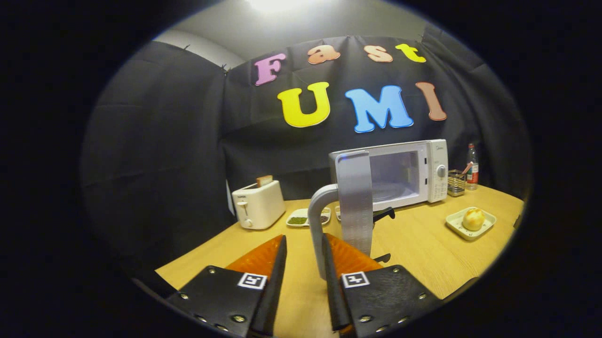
Could you estimate how far the wooden table at (414, 244) is from the camera? Give it in metres. Answer: 0.250 m
Could you estimate how far the spot at (221, 192) is from the camera? Give it in metres. Answer: 0.869 m
Could you estimate how far the spot at (294, 67) is from the camera? Give it in metres. Answer: 0.792 m
Could you estimate how far the spot at (308, 136) is from the camera? Give it in metres. Answer: 0.820 m
Could you estimate how far the spot at (226, 163) is from the camera? Give it in metres. Answer: 0.934 m
Could you estimate how far the spot at (258, 149) is from the camera? Give it in metres. Answer: 0.893 m
